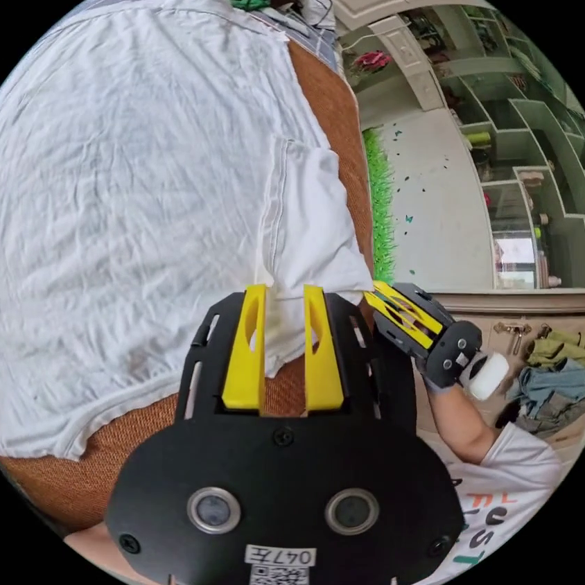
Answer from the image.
By my estimate, point (448, 211) is 113 cm from the camera.
By my estimate, point (355, 162) is 44 cm from the camera.
By my estimate, point (409, 201) is 134 cm from the camera.
By my estimate, point (382, 247) is 150 cm from the camera.
By my estimate, point (147, 266) is 16 cm from the camera.
By my estimate, point (440, 155) is 111 cm from the camera.
distance from point (440, 155) to point (394, 220) is roughly 76 cm
Going straight from point (355, 162) to point (409, 201) covers 127 cm.
